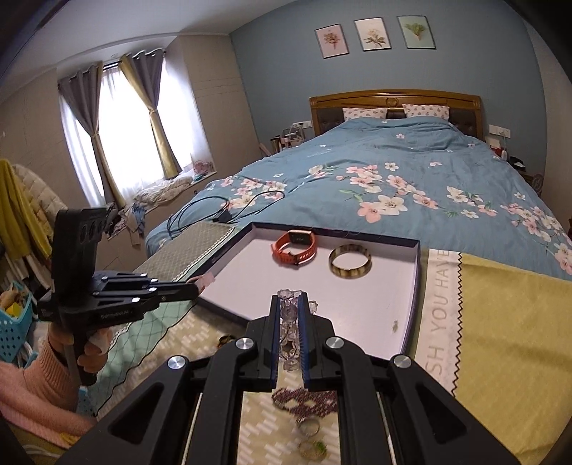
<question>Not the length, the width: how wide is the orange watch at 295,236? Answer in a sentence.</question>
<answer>The orange watch at 295,236 measures 7.1 centimeters across.</answer>
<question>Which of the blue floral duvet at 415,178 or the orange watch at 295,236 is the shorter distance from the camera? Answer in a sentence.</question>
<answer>In the depth comparison of the blue floral duvet at 415,178 and the orange watch at 295,236, the closer one is the orange watch.</answer>
